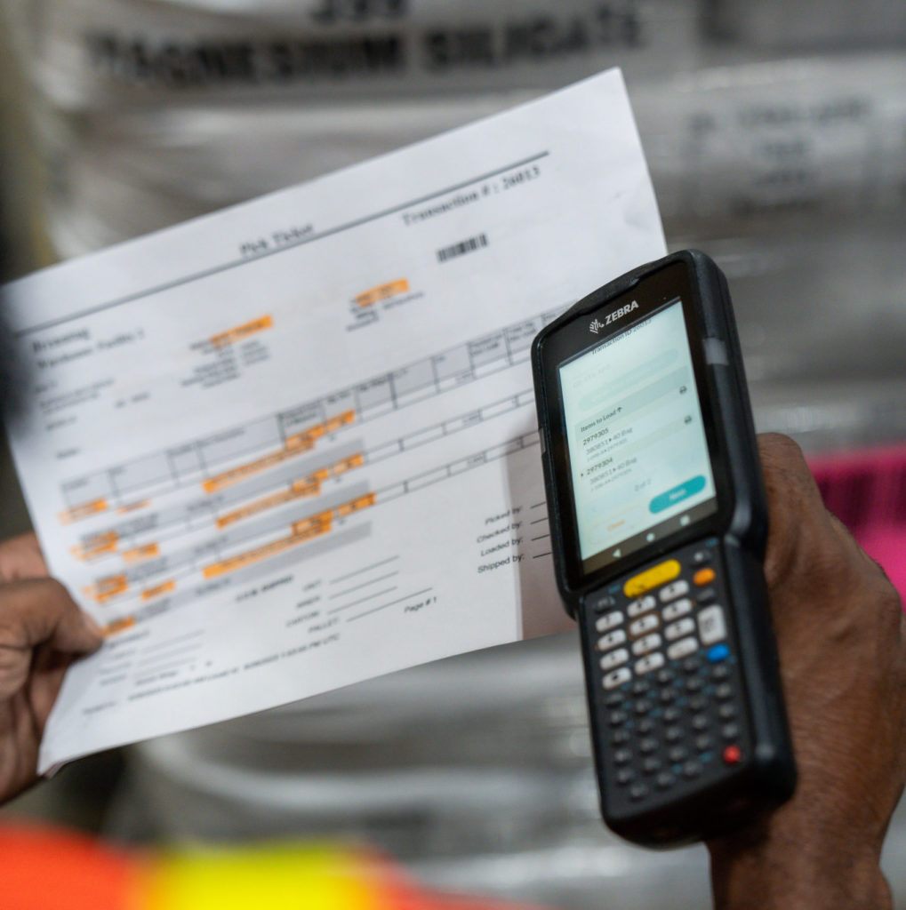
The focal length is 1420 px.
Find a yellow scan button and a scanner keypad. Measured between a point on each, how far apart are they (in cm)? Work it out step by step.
Yellow scan button: at (651, 578), depth ~ 49.2 cm
Scanner keypad: at (669, 678), depth ~ 47.2 cm
Difference across the image ~ 3.2 cm
Depth difference = 49.2 - 47.2 = 2.0 cm
Straight-line distance = sqrt(difference across the image**2 + depth difference**2) = sqrt(3.2**2 + 2.0**2) = 3.8 cm
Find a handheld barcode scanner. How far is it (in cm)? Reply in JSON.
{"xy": [664, 551], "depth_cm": 49.3}
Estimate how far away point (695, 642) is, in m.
0.468
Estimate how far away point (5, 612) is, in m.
0.590
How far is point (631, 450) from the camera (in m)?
0.514
